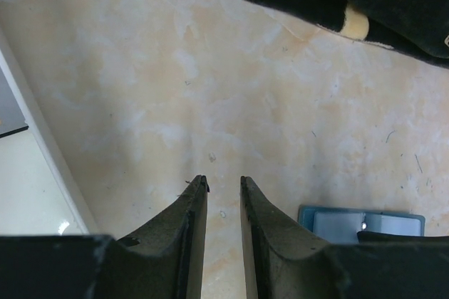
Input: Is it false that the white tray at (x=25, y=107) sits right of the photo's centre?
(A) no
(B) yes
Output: (B)
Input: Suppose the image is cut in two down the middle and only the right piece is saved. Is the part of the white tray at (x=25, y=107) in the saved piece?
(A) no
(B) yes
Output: (A)
